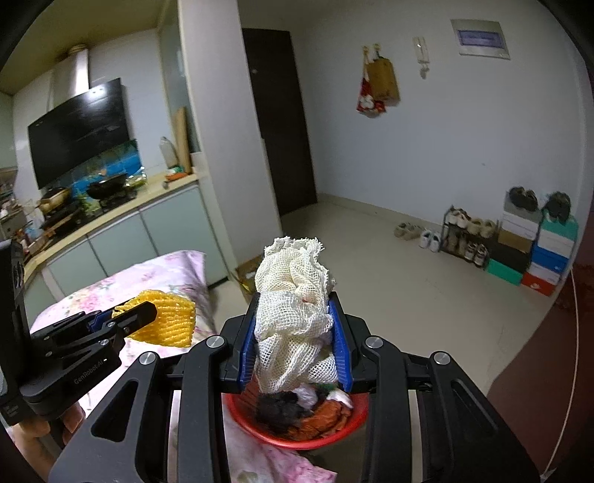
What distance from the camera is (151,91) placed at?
3.899ft

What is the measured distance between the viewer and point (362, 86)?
1.479 m

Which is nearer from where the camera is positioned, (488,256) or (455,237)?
(488,256)

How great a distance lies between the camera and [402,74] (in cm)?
121.1

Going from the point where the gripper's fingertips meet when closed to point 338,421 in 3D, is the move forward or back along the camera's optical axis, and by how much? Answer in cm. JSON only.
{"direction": "forward", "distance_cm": 13.1}

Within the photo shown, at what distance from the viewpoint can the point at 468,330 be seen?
86.0 centimetres

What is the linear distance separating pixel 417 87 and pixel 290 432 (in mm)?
1911

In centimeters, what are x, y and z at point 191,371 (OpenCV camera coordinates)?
(-3.4, 4.2, 6.1)

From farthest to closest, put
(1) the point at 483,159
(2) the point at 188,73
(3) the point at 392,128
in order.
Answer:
(3) the point at 392,128, (1) the point at 483,159, (2) the point at 188,73

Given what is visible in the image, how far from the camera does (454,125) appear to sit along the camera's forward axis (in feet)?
3.730

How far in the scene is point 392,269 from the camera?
1391 millimetres

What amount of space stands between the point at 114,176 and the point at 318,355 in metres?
1.495

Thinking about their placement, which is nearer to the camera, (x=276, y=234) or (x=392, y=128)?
(x=276, y=234)

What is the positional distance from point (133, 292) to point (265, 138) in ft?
6.327

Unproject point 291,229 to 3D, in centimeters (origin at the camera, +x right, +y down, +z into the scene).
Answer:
(-3.0, -13.7, 211.3)

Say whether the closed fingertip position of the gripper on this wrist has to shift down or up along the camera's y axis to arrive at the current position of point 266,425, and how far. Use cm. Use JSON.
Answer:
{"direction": "down", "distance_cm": 22.1}

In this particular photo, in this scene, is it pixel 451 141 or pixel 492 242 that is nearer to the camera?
pixel 492 242

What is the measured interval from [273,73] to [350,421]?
8.099 ft

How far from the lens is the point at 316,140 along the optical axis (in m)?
2.248

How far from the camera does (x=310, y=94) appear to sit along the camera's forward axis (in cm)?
195.7

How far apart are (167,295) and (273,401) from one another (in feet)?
0.705

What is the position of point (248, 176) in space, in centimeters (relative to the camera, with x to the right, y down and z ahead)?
(-23.9, -34.3, 111.3)

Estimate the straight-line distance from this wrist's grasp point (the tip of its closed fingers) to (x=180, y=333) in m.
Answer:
0.113

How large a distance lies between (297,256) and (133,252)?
1326mm

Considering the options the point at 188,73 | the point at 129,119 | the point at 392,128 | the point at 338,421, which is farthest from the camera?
the point at 392,128

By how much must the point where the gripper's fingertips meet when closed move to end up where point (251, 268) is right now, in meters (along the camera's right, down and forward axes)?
(-0.248, 0.102, 1.147)

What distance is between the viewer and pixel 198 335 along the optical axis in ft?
1.083
